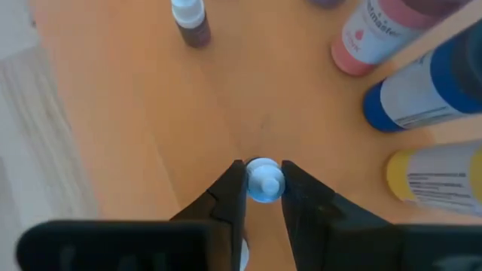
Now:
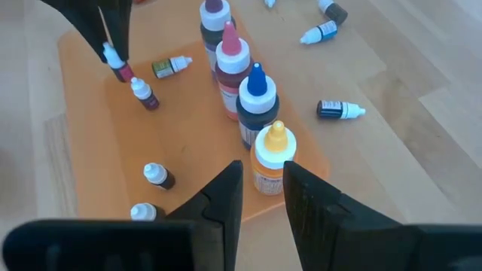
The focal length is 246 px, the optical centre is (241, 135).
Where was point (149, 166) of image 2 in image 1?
hidden
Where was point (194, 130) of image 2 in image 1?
[277, 87]
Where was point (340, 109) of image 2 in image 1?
out of view
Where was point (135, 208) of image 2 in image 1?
hidden
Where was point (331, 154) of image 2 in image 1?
out of view
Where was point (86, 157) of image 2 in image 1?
[90, 131]
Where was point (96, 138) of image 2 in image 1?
[103, 97]
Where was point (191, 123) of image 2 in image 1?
[270, 73]
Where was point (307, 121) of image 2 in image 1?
hidden
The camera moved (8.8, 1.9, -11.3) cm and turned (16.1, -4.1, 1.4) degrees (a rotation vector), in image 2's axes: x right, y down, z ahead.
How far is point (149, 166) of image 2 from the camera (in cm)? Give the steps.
Same point in image 1: hidden, so can't triangulate
Estimated depth ≈ 21.7 cm
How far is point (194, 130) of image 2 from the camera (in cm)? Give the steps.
Same point in image 1: (277, 87)
Lens distortion: small
Without the rotation = (277, 87) rotated by (-16.1, 4.1, -1.4) degrees = (294, 156)
Shift in x = 294 - 194 = 100 px
Pixels from centre = 294 - 241 = 53 px
Depth = (focal length * move right - pixels from centre * move ahead) / shift = (246 * 8.8 - 53 * (-11.3)) / 100 = (2164.8 - (-598.9)) / 100 = 2763.7 / 100 = 27.6 cm
